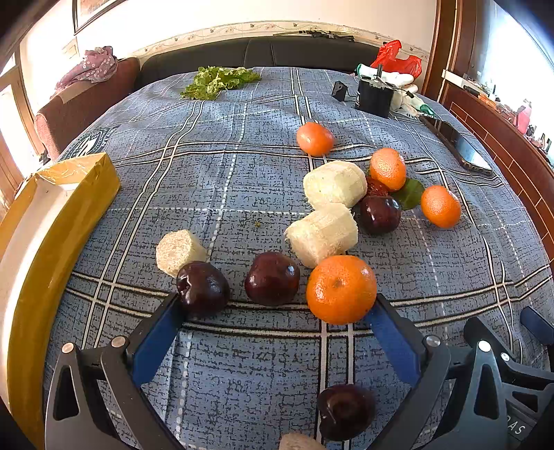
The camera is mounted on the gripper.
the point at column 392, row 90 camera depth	22.9 cm.
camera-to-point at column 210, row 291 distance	9.8 cm.
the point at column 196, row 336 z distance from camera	9.9 cm.
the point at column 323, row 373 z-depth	8.9 cm.
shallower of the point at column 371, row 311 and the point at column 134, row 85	The point at column 371, row 311.
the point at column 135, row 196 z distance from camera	16.4 cm.
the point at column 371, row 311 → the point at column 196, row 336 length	9.3 cm.
